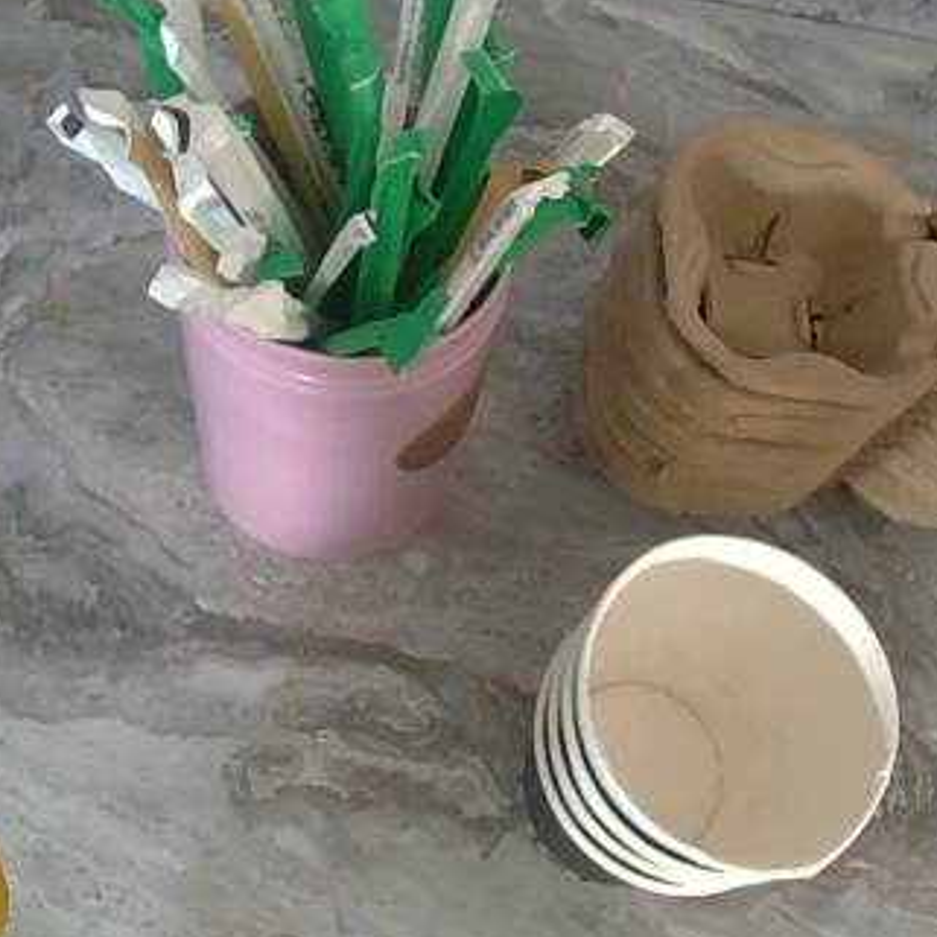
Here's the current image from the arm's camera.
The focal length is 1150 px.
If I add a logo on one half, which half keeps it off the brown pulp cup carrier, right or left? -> Left
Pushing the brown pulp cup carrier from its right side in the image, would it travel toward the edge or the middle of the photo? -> The middle
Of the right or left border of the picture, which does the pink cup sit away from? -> Right
